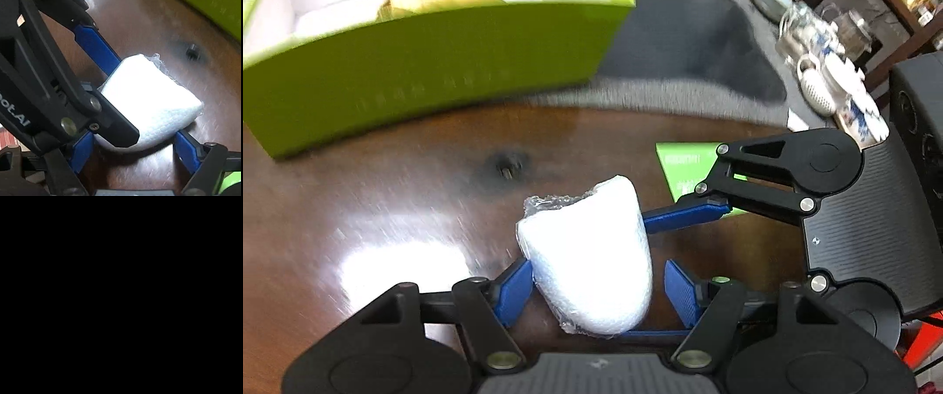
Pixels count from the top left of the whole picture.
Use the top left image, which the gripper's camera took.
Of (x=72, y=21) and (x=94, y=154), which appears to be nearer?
(x=72, y=21)

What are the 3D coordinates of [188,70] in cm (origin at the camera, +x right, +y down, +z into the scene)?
(7.2, -2.9, 21.0)

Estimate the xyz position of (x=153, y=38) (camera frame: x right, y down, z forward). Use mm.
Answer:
(38, -70, 233)

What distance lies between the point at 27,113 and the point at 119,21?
216 mm

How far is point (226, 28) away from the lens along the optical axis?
221 mm

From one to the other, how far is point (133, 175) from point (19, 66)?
0.140 m

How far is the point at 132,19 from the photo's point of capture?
0.821 feet

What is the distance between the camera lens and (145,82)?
0.145 metres

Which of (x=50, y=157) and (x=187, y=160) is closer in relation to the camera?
(x=50, y=157)

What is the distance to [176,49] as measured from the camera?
0.223 m

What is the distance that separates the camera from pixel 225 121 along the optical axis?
7.13 inches

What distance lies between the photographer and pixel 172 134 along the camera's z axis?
144 mm

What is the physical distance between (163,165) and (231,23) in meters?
0.178

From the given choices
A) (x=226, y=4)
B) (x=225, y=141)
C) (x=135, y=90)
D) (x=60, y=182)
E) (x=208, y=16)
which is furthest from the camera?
(x=208, y=16)

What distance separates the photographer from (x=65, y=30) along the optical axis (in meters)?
0.256

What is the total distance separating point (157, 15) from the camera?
249 mm

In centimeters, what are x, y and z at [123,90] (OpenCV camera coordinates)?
(0.2, -0.5, 14.6)

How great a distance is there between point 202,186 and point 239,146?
0.140m

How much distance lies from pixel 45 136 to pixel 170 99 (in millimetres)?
90

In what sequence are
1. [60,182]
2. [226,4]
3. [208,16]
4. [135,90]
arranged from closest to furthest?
[60,182] → [135,90] → [226,4] → [208,16]

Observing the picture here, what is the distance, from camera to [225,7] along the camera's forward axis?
0.201m

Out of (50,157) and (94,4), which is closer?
(50,157)
